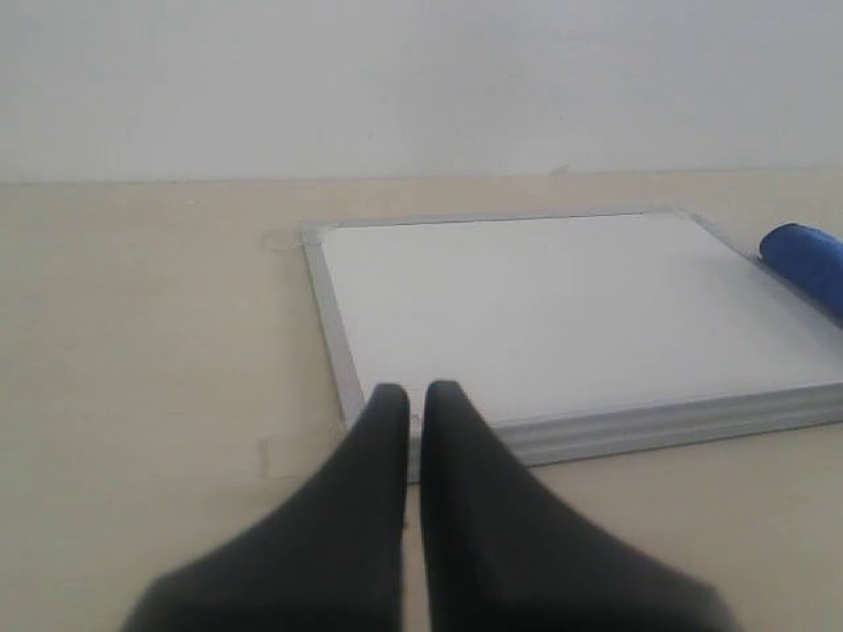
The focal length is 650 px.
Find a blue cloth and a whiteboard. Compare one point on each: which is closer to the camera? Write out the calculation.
Blue cloth: at (804, 253), depth ~ 56.5 cm
Whiteboard: at (627, 316), depth ~ 49.7 cm
Compare the depths: 49.7 < 56.5
Closer to the camera: whiteboard
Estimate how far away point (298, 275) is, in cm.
51.7
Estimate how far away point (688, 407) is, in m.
0.41
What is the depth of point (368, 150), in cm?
68.0
